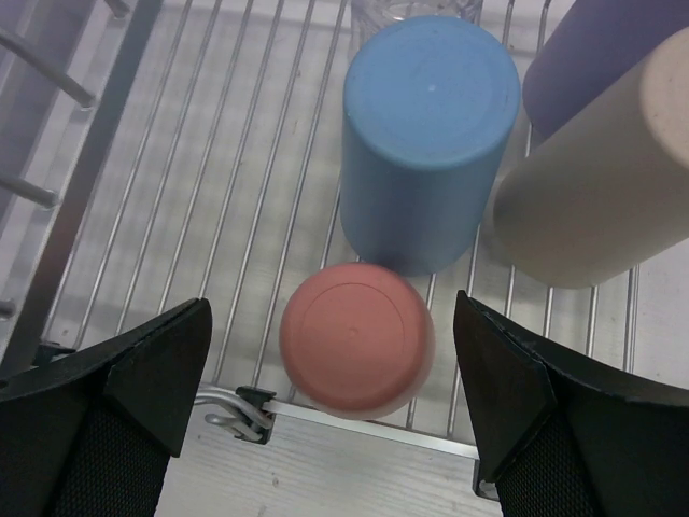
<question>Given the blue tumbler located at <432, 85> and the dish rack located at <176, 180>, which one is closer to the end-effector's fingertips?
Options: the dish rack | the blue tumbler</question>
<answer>the blue tumbler</answer>
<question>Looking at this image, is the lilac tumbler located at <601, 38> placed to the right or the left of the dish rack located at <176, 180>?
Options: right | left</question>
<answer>right</answer>
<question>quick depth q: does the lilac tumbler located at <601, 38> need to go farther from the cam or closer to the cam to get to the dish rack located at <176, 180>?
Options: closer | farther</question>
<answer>farther</answer>
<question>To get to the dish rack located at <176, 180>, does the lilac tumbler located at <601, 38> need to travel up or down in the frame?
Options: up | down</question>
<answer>down</answer>
